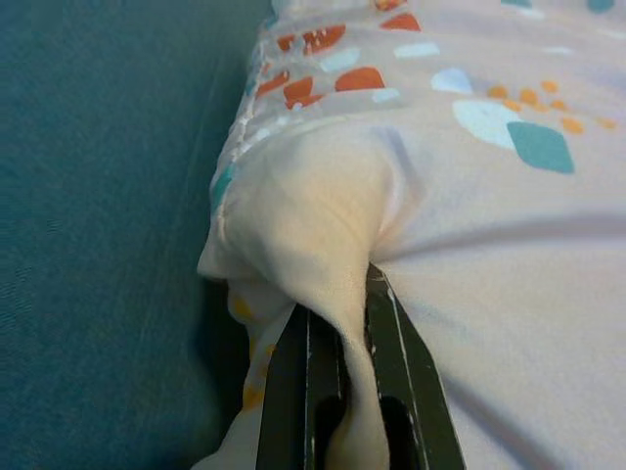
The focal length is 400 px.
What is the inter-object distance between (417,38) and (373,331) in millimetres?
164

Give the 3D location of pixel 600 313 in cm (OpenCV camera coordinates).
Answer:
(7.4, 2.1, 10.3)

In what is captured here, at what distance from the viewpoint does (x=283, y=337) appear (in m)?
0.07

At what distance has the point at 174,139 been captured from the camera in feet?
1.00

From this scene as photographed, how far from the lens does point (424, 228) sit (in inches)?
4.30

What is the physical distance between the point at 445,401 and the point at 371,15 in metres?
0.20

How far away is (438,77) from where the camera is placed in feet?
0.55

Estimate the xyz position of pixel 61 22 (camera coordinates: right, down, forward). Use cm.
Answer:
(-14.0, -11.7, 22.1)

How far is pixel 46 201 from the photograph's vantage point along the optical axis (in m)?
0.19

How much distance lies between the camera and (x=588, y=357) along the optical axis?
9.5 cm

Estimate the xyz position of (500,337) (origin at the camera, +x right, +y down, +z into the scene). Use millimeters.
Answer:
(44, 25, 95)

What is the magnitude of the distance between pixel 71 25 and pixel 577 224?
10.56 inches

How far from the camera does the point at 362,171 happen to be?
0.10m

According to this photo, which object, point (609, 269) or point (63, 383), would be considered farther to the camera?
point (63, 383)

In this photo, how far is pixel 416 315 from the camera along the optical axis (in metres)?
0.10

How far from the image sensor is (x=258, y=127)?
0.559 feet

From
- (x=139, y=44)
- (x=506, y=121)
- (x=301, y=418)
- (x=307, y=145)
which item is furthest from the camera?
(x=139, y=44)

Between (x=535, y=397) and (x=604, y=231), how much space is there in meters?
0.06

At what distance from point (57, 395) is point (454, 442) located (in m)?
0.18

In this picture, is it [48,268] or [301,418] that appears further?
[48,268]

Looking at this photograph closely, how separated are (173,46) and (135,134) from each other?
0.12 m

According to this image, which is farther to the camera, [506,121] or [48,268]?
[48,268]

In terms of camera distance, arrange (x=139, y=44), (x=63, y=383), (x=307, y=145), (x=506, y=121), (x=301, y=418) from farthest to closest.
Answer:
1. (x=139, y=44)
2. (x=63, y=383)
3. (x=506, y=121)
4. (x=307, y=145)
5. (x=301, y=418)
